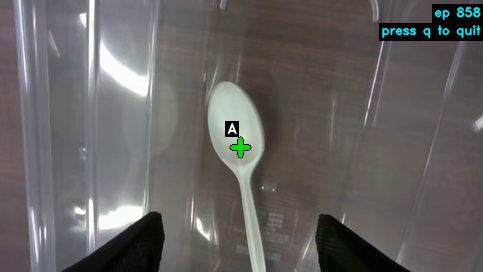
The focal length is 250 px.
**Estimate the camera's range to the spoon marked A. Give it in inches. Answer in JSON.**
{"answer_in": 6.6}

